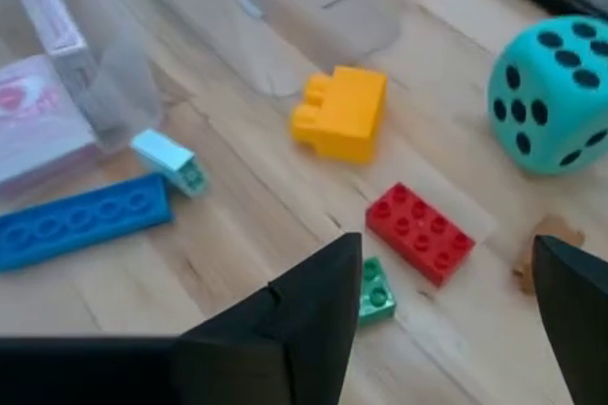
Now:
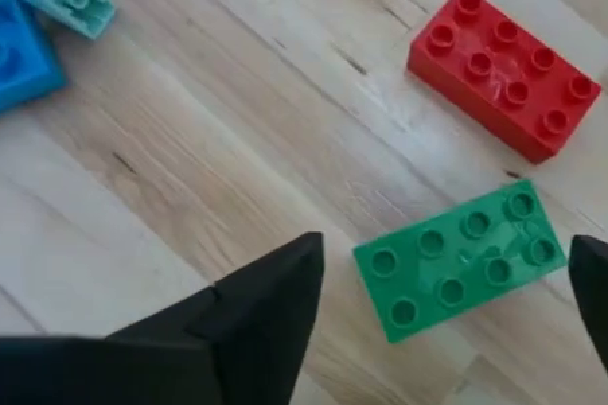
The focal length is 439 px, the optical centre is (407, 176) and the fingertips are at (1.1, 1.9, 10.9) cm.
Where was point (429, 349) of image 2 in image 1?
[355, 394]
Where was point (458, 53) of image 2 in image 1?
[391, 217]
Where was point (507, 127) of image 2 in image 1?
[418, 261]
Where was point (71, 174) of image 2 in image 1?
[160, 270]
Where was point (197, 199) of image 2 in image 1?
[227, 291]
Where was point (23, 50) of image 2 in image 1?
[156, 200]
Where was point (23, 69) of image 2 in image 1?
[152, 209]
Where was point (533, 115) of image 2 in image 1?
[431, 254]
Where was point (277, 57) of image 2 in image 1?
[291, 215]
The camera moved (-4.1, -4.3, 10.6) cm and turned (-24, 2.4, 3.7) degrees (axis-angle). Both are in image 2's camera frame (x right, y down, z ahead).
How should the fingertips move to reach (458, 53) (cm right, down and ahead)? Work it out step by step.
In image 1: (391, 217)
Lens distortion: small
Without the rotation = (391, 217) rotated by (24, -2.4, -3.7) degrees = (368, 29)
Shift in x = 368 - 458 = -90 px
Pixels from centre = 368 - 407 = -39 px
Depth = (focal length * move right - pixels from centre * move ahead) / shift = (439 * (-4.1) - (-39) * 10.6) / (-90) = (-1799.9 - (-413.4)) / (-90) = -1386.5 / (-90) = 15.4 cm
Right of the camera = (x - centre x) * depth / focal length = (458 - 407) * 15.4 / 439 = 1.8 cm
Down from the camera = (y - centre y) * depth / focal length = (53 - 176) * 15.4 / 439 = -4.3 cm
Offset = (right, down, depth) - fingertips = (1.8, -4.3, 15.4) - (1.1, 1.9, 10.9) = (0.7, -6.2, 4.5) cm
Between the fingers? no
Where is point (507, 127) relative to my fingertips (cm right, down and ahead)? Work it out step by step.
In image 1: (418, 261)
Lens distortion: small
Without the rotation = (418, 261) rotated by (24, -2.4, -3.7) degrees = (399, 74)
Shift in x = 399 - 507 = -108 px
Pixels from centre = 399 - 407 = -8 px
Depth = (focal length * move right - pixels from centre * move ahead) / shift = (439 * (-4.1) - (-8) * 10.6) / (-108) = (-1799.9 - (-84.8)) / (-108) = -1715.1 / (-108) = 15.9 cm
Right of the camera = (x - centre x) * depth / focal length = (507 - 407) * 15.9 / 439 = 3.6 cm
Down from the camera = (y - centre y) * depth / focal length = (127 - 176) * 15.9 / 439 = -1.8 cm
Offset = (right, down, depth) - fingertips = (3.6, -1.8, 15.9) - (1.1, 1.9, 10.9) = (2.5, -3.7, 5.0) cm
Between the fingers? no
